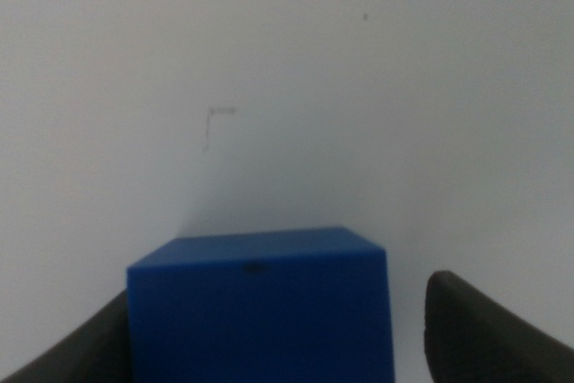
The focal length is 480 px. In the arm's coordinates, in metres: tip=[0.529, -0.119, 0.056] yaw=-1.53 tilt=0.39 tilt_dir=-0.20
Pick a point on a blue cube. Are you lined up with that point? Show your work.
Blue cube: at (261, 309)
Going straight down, the gripper lands at: (297, 317)
Offset right in the image: about -0.010 m
Offset up in the image: about 0.007 m
Image right, in the arm's axes = (cos(yaw), sin(yaw)) = (cos(-1.53), sin(-1.53)) = (0.041, -0.999)
Image up, in the arm's axes = (-sin(yaw), cos(yaw)) = (0.999, 0.041)
Move = offset right * image right + offset up * image up = -0.010 * (0.041, -0.999) + 0.007 * (0.999, 0.041) = (0.007, 0.010) m
New position = tip + move = (0.529, -0.119) + (0.007, 0.010) = (0.536, -0.109) m
Distance to move = sqrt(0.007^2 + 0.010^2) = 0.012 m
Lined up (within 0.02 m)? 0.012 < 0.02, so yes
